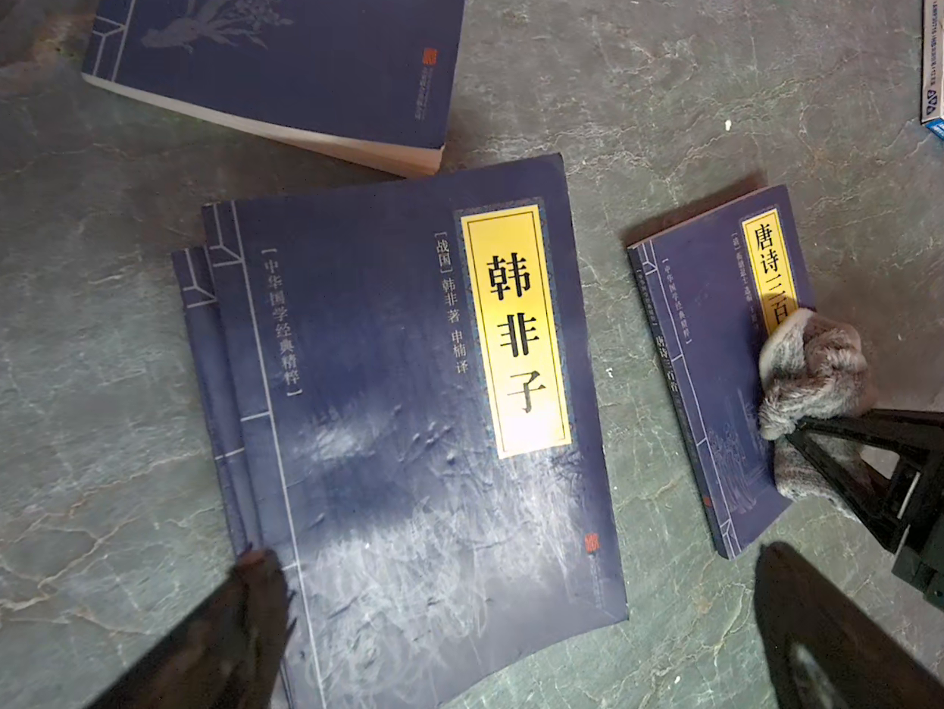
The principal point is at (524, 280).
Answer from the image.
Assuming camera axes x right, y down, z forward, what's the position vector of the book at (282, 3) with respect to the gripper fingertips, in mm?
(-98, -156, 112)
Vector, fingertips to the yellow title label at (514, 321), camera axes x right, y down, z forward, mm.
(-3, -36, 101)
